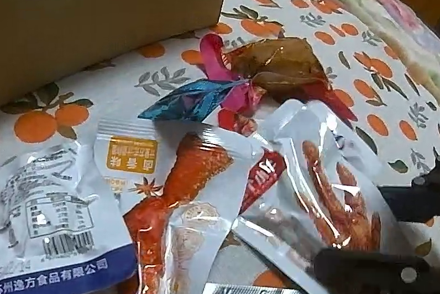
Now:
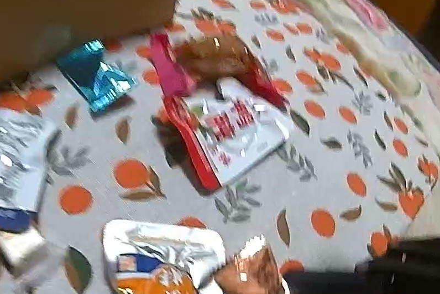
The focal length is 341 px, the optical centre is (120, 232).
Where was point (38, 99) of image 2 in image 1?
[71, 117]
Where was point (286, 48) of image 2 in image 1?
[338, 53]
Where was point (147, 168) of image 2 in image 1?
hidden
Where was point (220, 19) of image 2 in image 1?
[266, 19]
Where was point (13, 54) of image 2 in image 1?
[37, 61]
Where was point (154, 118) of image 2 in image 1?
hidden
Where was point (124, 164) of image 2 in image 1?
hidden
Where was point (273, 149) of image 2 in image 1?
hidden
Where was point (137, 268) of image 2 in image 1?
out of view
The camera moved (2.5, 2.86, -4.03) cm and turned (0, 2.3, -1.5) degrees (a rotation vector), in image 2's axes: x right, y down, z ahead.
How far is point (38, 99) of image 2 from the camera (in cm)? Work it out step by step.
Same point in image 1: (71, 117)
Lens distortion: too large to triangulate
Depth by eye ≈ 23.1 cm
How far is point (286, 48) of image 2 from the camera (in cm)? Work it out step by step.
Same point in image 1: (338, 53)
Lens distortion: too large to triangulate
Depth by eye ≈ 27.9 cm
